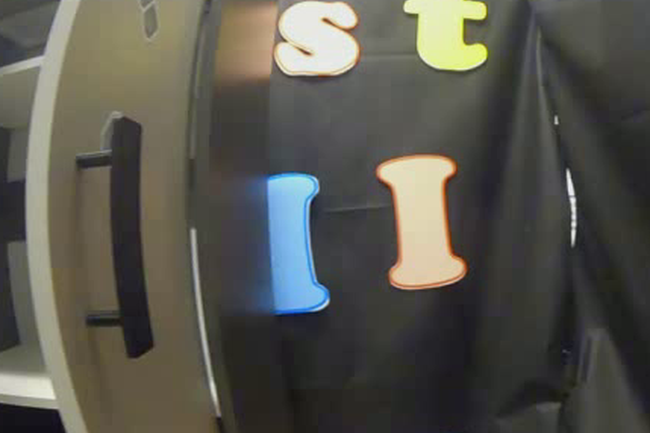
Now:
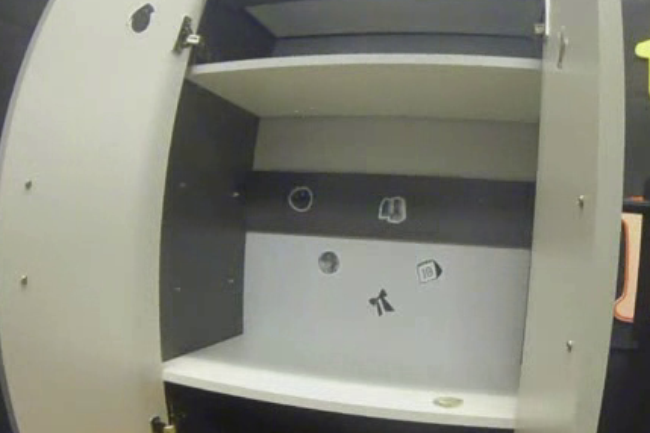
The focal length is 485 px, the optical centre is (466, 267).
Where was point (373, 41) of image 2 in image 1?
hidden
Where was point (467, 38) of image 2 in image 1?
hidden
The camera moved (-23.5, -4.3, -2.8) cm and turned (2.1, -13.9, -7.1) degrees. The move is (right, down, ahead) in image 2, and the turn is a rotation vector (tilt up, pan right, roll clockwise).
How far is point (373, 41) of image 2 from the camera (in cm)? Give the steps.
In image 1: hidden, so can't triangulate
Depth ≈ 68.1 cm
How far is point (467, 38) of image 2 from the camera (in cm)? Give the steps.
In image 1: hidden, so can't triangulate
Depth ≈ 69.0 cm
